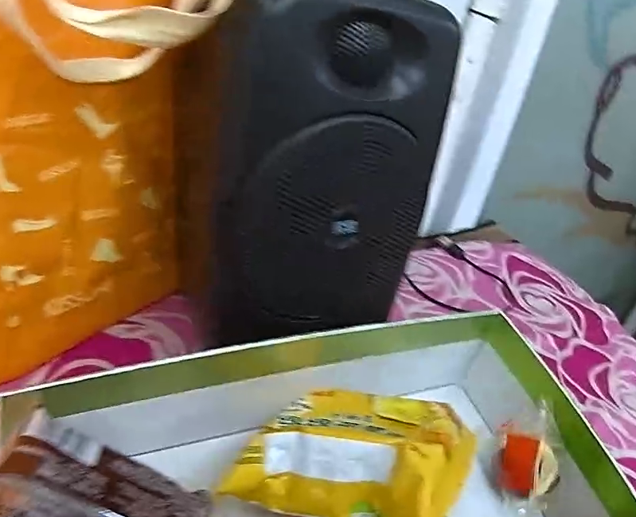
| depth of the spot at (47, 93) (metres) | 0.214 |
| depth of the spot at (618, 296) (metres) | 0.973 |
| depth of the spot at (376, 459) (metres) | 0.176 |
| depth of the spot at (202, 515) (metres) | 0.156 |
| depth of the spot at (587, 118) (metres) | 0.544 |
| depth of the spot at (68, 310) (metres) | 0.273 |
